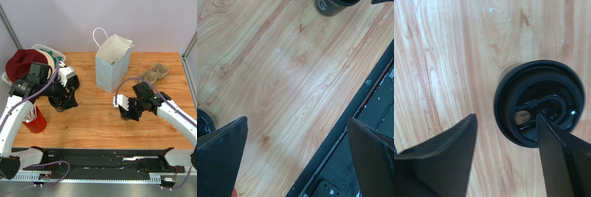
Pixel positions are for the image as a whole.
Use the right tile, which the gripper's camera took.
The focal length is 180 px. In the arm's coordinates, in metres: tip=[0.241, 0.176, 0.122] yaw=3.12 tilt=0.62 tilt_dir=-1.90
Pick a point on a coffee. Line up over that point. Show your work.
Coffee: pixel (539, 103)
Spot straight below the gripper: (506, 118)
Offset right in the image ≈ 0.028 m
Offset up in the image ≈ 0.011 m
Image right, in the arm's axes = (cos(yaw), sin(yaw)) = (cos(3.12), sin(3.12)) = (-1.000, 0.022)
Image up, in the arm's axes = (-sin(yaw), cos(yaw)) = (-0.022, -1.000)
Move = offset right · image right + offset up · image up = 0.028 · (-1.000, 0.022) + 0.011 · (-0.022, -1.000) = (-0.028, -0.010) m
Goal = tip + move = (0.241, 0.176) + (-0.028, -0.010) = (0.213, 0.166) m
Distance to move = √((-0.028)² + (-0.010)²) = 0.030 m
Already lined up (within 0.02 m)? 0.030 ≥ 0.02, so no
